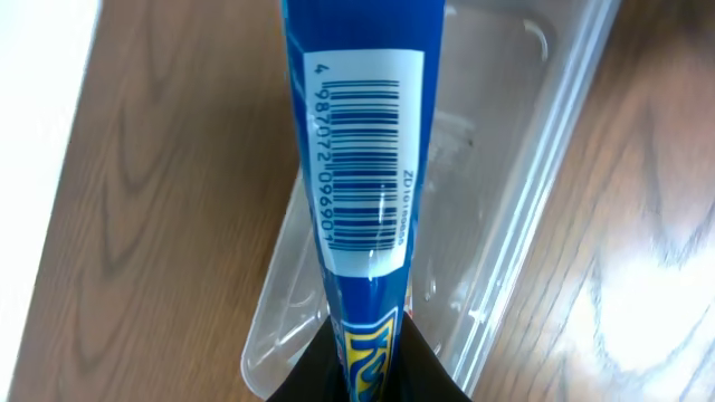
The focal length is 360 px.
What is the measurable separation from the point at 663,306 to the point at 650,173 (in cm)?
9.3

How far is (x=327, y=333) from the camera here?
0.263 ft

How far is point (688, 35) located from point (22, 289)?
628mm

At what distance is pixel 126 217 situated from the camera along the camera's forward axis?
381mm

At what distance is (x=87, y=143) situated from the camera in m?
0.397

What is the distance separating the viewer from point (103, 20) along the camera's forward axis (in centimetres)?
39.3

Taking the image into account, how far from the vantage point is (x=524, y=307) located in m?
0.273

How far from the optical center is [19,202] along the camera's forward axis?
0.359 m

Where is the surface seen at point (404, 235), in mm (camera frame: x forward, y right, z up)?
(57, 7, -5)

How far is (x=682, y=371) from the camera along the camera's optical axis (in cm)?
24.6

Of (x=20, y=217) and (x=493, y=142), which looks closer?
(x=493, y=142)

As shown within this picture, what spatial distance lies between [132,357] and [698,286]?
49.9 centimetres

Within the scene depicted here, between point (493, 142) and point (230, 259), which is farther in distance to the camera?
point (230, 259)

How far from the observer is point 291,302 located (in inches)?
12.98

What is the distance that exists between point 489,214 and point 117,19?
0.431m

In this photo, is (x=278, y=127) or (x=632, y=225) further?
(x=278, y=127)

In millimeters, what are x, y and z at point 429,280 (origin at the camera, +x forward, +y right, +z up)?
(293, 56, -64)

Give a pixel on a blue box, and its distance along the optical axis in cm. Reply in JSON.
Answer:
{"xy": [363, 145], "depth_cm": 5.4}
